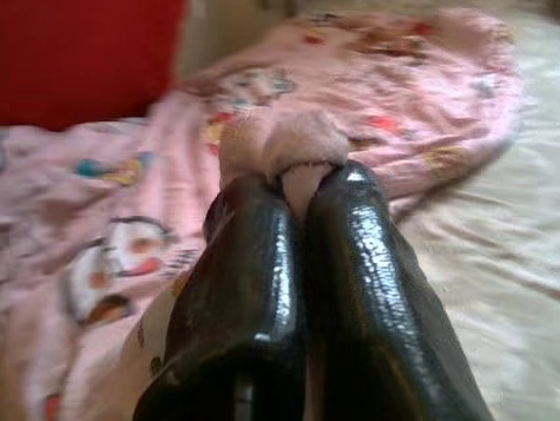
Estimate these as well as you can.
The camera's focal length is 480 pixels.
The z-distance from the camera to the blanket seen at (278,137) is 89 mm.
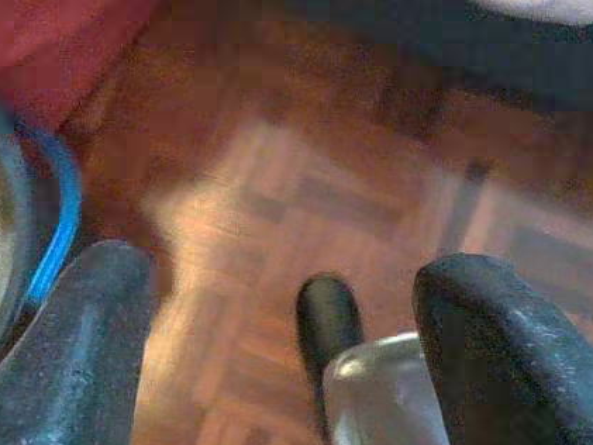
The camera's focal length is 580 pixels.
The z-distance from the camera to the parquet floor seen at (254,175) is 670 mm.
